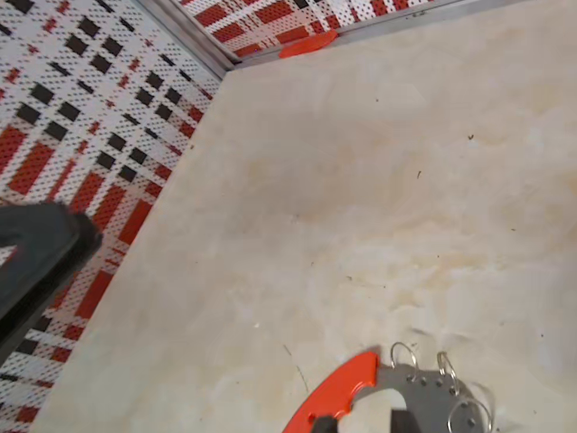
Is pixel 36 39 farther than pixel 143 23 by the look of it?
No

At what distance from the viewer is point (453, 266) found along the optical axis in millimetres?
250

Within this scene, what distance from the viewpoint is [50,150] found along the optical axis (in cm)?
61.4

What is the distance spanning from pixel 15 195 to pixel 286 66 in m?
0.389

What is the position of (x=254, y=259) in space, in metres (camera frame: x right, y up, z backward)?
(-0.029, -0.040, -0.404)

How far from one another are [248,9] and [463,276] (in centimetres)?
50.6

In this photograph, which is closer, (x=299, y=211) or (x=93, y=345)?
(x=299, y=211)

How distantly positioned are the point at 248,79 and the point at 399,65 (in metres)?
0.282

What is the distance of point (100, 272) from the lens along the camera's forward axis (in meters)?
0.664

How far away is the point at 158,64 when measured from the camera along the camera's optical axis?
0.690 m

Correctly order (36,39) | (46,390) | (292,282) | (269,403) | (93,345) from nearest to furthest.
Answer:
1. (269,403)
2. (292,282)
3. (93,345)
4. (36,39)
5. (46,390)

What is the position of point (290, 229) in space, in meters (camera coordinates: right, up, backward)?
(0.006, -0.012, -0.388)

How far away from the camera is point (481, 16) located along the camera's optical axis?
33.6 cm

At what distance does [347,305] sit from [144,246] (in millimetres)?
366

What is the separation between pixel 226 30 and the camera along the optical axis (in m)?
0.662

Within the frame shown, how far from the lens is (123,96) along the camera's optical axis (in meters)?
0.664

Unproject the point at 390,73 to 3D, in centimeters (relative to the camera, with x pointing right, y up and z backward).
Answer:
(10.5, 13.4, -38.8)

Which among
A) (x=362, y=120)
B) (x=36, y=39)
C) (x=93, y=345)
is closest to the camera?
(x=362, y=120)

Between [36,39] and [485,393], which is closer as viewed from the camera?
[485,393]

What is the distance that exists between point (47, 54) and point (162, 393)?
45.6cm

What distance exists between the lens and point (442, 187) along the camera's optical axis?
28.5 cm

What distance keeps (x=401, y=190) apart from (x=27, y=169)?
1.701 ft

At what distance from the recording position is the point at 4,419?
24.03 inches
